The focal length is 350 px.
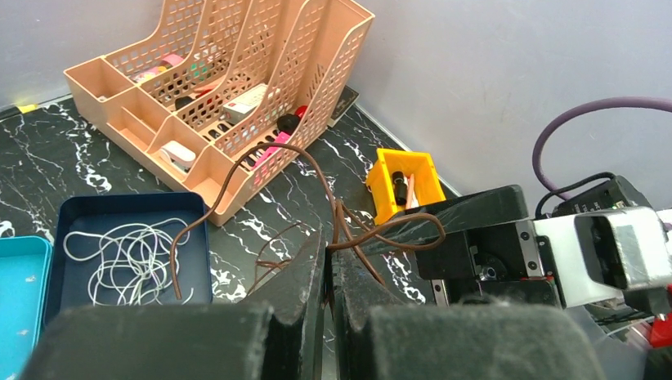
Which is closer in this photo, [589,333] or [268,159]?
[268,159]

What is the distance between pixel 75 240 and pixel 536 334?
599 millimetres

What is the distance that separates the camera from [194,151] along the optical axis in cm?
57.6

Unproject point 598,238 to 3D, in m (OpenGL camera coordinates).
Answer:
(0.149, -0.027, -0.200)

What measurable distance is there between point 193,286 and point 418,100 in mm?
589

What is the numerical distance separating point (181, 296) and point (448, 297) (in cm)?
38.6

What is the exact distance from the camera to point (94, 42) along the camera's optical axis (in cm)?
60.8

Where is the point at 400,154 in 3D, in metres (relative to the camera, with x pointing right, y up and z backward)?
(0.126, 0.069, -0.696)

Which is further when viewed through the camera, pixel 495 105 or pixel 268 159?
pixel 495 105

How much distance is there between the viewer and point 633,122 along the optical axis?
56.3 centimetres

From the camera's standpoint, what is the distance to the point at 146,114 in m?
0.591

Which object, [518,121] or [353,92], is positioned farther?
[353,92]

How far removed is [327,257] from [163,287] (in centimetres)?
45.5

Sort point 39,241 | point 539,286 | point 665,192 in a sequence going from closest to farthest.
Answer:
point 539,286 < point 39,241 < point 665,192

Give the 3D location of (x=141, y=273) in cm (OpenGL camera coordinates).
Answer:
(-27.3, -11.7, -48.8)

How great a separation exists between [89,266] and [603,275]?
1.863 feet

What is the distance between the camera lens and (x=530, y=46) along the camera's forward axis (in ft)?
1.974

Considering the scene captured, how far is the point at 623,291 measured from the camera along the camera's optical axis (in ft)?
0.645

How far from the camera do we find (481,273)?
255 mm

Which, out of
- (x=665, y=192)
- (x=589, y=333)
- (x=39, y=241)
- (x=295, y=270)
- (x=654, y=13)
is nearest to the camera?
(x=295, y=270)

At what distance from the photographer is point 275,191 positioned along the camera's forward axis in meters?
0.645

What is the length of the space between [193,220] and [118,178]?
14.1cm

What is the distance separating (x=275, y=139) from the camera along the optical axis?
69.6 centimetres
